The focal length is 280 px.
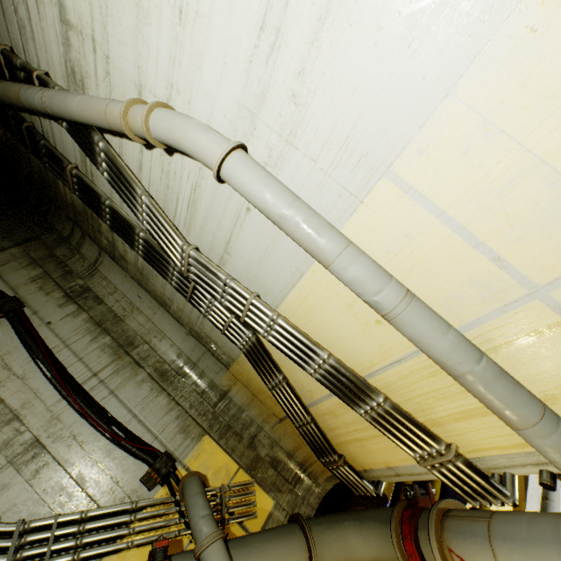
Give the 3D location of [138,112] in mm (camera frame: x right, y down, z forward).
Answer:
(-1081, -1274, 2129)

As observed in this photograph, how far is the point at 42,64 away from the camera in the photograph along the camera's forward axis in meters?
2.88

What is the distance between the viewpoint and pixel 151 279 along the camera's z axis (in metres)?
4.04

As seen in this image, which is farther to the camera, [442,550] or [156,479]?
[156,479]

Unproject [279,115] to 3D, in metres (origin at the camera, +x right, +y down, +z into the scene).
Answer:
(-0.01, -1.06, 1.80)

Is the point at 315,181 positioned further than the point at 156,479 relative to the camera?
No

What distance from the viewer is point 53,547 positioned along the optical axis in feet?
9.22

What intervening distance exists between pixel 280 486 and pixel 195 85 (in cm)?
478

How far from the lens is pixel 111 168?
2887mm

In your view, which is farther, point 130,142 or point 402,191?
point 130,142

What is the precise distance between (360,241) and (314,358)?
4.15ft

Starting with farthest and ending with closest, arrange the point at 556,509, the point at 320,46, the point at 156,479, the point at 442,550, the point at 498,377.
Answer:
the point at 556,509 > the point at 156,479 > the point at 442,550 > the point at 498,377 > the point at 320,46

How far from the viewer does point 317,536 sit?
3199 millimetres

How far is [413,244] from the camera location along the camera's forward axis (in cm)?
175

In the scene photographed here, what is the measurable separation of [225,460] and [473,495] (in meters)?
2.91

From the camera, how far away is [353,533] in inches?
125

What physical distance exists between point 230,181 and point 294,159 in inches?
18.2

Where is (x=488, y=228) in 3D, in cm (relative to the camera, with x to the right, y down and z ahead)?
(111, -28, 149)

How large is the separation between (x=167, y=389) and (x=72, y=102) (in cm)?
356

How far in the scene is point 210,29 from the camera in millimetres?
1760

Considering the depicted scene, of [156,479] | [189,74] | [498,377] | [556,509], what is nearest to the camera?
[498,377]

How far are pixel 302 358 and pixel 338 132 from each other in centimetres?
197

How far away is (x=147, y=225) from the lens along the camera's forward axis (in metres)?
3.10
